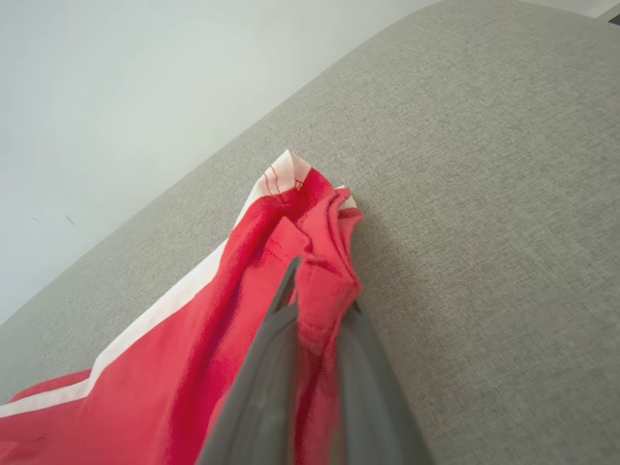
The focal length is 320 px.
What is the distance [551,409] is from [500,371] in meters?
0.018

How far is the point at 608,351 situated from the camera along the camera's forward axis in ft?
0.299

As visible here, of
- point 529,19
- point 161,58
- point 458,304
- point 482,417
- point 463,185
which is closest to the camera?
point 482,417

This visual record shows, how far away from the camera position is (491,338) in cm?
11.1

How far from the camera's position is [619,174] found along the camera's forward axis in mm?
116

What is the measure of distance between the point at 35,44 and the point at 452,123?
45.8cm

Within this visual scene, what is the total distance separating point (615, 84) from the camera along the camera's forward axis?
13.8cm

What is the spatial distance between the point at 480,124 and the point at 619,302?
10.7 cm

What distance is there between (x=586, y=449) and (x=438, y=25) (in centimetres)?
26.7

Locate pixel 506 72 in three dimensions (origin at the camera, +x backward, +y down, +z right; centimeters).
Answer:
(-17.5, -9.0, 11.0)

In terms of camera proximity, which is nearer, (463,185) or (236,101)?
(463,185)

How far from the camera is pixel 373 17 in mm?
401

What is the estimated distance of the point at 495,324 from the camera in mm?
112

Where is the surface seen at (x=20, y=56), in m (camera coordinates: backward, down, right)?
(-0.375, -0.199, -0.328)

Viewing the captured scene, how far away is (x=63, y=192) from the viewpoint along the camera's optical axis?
1.614 feet

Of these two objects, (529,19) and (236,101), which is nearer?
(529,19)

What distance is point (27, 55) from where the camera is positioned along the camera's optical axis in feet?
1.235
